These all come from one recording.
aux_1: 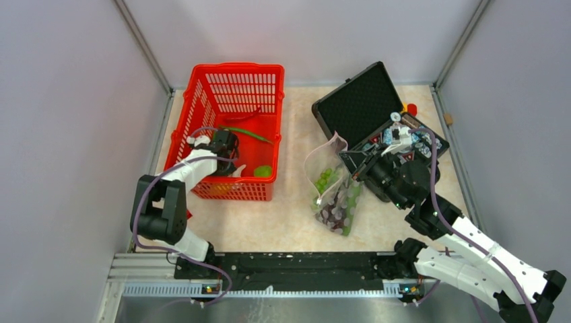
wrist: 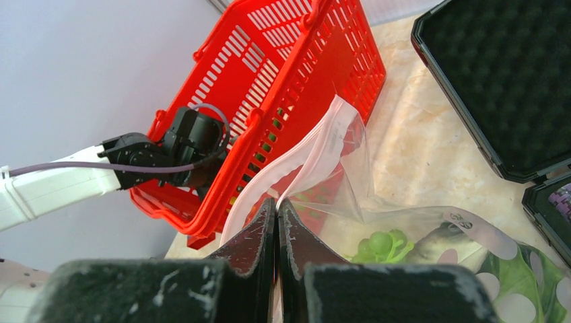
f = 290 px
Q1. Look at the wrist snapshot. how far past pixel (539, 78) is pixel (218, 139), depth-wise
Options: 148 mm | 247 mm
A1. 148 mm

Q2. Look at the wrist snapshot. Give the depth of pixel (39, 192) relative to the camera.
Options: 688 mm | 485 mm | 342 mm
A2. 342 mm

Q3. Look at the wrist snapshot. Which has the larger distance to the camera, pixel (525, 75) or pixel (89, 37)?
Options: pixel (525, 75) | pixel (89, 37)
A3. pixel (89, 37)

